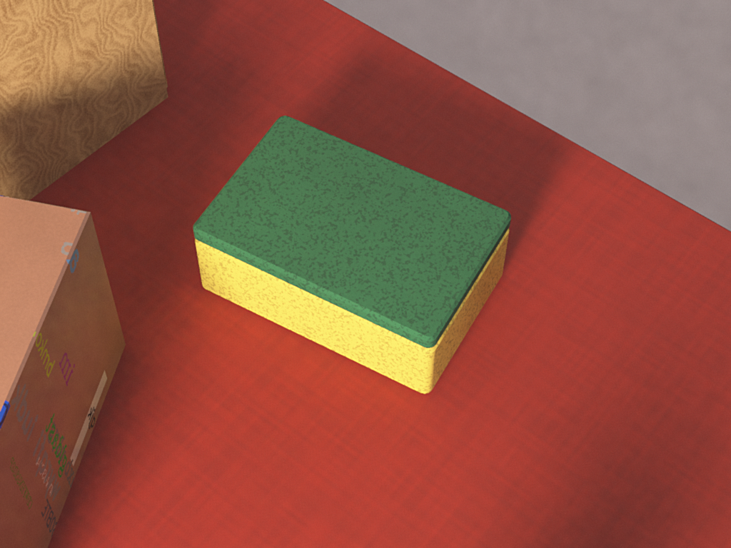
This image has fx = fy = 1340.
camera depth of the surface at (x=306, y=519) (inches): 16.1
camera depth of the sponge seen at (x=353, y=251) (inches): 16.7
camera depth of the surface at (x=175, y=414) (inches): 16.9
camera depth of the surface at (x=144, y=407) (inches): 17.0
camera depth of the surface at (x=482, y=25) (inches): 41.2
